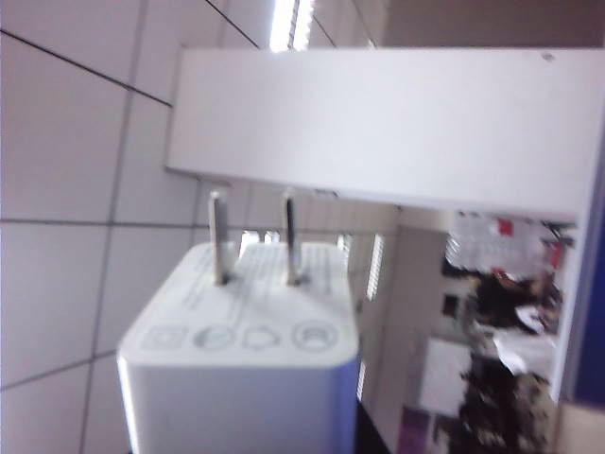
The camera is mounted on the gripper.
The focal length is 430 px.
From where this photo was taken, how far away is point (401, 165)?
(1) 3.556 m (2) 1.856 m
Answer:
2
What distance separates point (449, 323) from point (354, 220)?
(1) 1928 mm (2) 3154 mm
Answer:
1
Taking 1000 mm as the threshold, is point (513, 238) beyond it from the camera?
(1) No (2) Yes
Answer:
2
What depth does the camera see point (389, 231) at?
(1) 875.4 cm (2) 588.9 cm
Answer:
2
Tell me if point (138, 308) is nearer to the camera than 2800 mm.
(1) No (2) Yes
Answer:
2
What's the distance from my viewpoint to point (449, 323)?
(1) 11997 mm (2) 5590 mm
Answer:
2
